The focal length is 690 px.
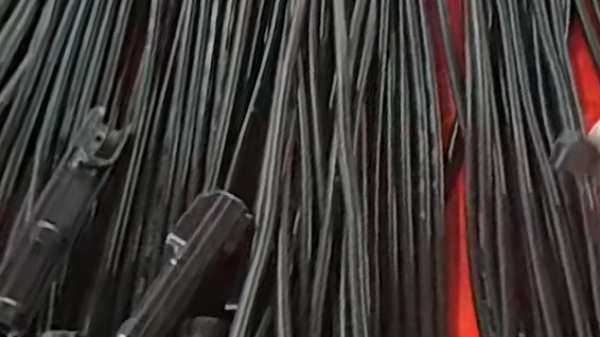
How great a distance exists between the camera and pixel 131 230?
46.8 cm

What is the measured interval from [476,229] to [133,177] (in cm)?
23.6

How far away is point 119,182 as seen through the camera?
0.47m

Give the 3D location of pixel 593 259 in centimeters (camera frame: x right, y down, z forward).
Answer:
(18.8, 5.8, 43.4)

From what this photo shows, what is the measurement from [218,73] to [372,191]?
5.79 inches

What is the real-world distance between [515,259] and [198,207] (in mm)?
203

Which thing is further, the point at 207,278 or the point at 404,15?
the point at 404,15

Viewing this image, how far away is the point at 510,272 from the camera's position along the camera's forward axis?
0.43 metres

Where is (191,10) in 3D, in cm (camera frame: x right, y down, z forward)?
(-8.6, -12.6, 54.6)

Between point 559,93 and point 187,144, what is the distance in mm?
280

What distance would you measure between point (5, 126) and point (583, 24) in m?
0.45

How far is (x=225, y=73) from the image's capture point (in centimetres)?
51.5

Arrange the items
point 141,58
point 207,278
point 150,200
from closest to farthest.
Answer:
point 207,278 → point 150,200 → point 141,58

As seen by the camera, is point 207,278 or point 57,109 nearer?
point 207,278

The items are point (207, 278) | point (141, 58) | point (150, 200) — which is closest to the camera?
point (207, 278)

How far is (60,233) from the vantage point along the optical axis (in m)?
0.44

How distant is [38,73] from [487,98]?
332 millimetres

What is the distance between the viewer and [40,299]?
1.389ft

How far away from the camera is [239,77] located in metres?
0.51

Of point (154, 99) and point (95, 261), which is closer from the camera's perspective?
point (95, 261)

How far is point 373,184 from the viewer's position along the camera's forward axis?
472 mm

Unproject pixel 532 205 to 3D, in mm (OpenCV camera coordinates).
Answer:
(157, 25, 457)

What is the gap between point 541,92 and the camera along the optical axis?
0.51m
